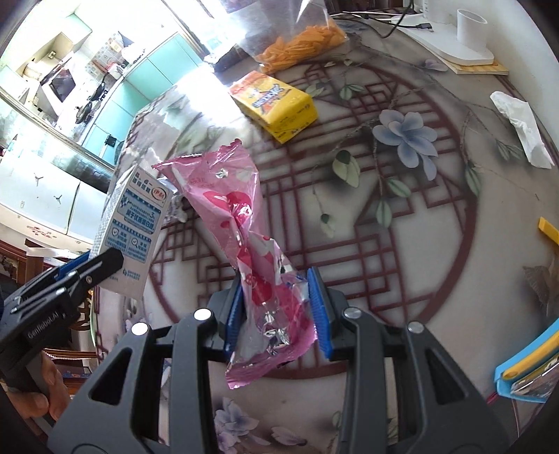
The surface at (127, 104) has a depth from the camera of 179.4 cm.
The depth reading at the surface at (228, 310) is 7.8 cm.
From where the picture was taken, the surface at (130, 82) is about 179.1 cm away.
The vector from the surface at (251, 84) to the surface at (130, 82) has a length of 281.5 cm.
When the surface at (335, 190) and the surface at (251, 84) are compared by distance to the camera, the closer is the surface at (335, 190).
